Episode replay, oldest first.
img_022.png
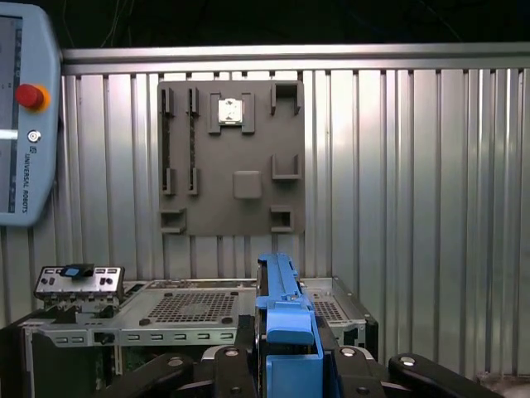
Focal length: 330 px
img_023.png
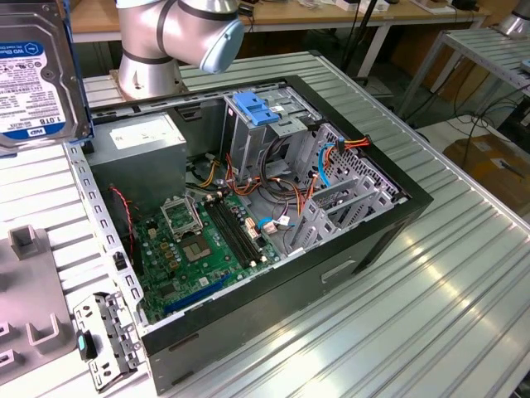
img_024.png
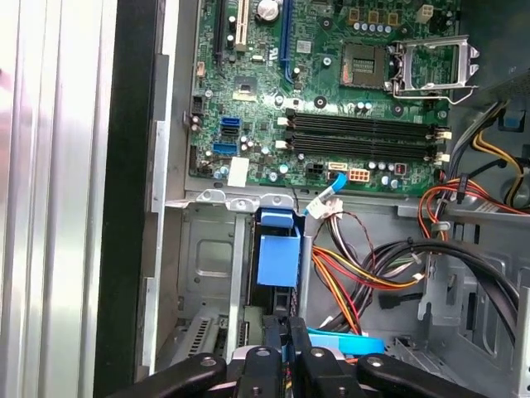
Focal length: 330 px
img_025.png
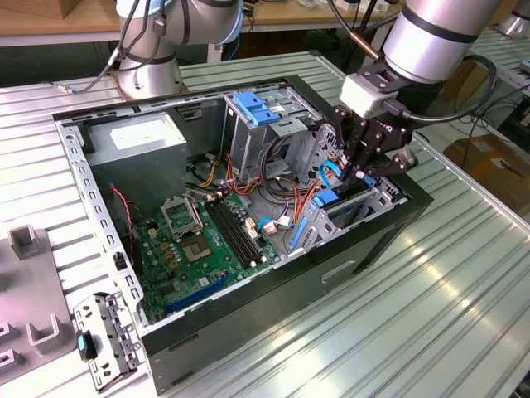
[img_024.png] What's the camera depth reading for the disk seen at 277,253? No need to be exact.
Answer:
The distance from the camera to the disk seen at 277,253 comes out to 7 in.
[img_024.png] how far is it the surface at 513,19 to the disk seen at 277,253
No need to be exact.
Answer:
The segment joining the surface at 513,19 and the disk seen at 277,253 has a length of 10 in.
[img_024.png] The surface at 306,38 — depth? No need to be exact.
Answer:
Along the camera's viewing axis, the surface at 306,38 is 12 in out.
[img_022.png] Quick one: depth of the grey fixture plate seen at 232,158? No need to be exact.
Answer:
The z-distance from the camera to the grey fixture plate seen at 232,158 is 18 in.
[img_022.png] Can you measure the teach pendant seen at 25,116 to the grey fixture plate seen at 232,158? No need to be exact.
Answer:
Taking depth into account, the teach pendant seen at 25,116 and the grey fixture plate seen at 232,158 are 11 in apart.
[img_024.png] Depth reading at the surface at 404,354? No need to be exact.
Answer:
The camera sees the surface at 404,354 at a depth of 12 in.
